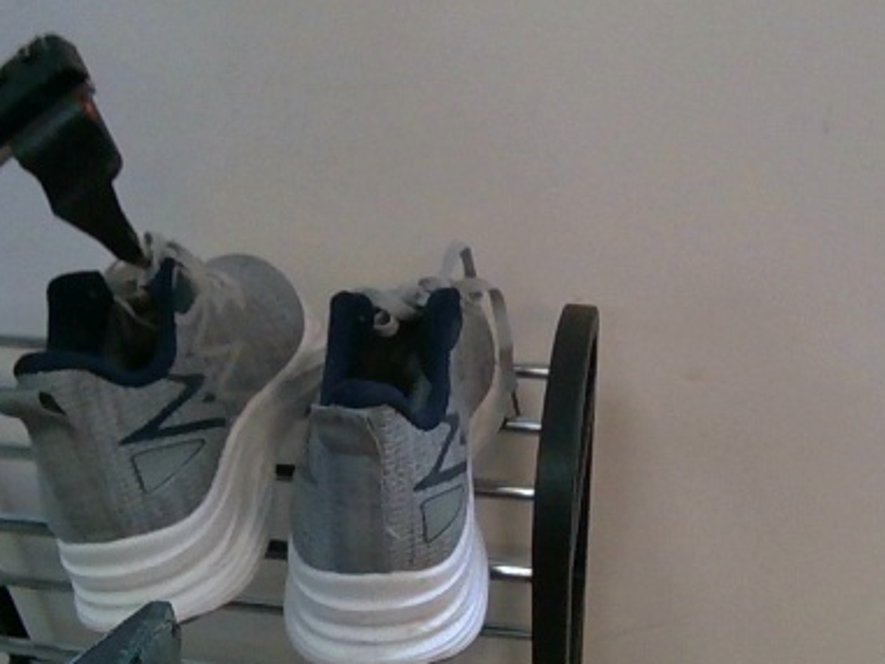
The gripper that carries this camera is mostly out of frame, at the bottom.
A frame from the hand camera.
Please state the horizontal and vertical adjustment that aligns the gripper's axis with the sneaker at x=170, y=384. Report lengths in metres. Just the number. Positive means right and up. (-0.130, -0.092)
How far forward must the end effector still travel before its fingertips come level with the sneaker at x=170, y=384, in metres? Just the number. 0.238
